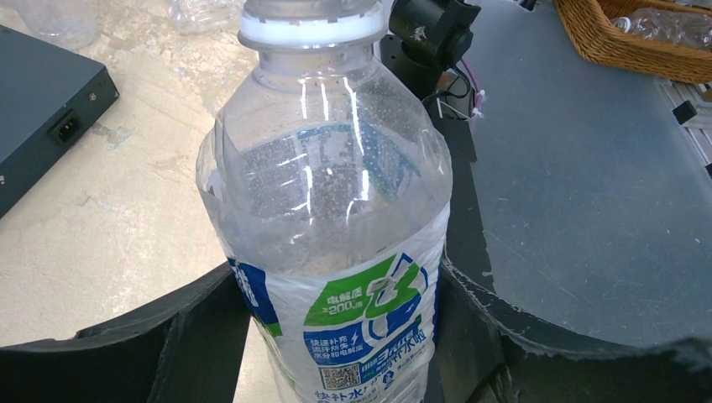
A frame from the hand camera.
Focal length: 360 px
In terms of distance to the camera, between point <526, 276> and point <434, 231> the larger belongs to point <526, 276>.
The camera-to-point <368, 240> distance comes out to 8.0 cm.
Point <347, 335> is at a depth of 9.1 cm.
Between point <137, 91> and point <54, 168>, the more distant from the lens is point <137, 91>.
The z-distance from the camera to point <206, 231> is 35.0 cm.
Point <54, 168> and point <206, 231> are 16.0 cm apart.
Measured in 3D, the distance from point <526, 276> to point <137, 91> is 48.3 cm.
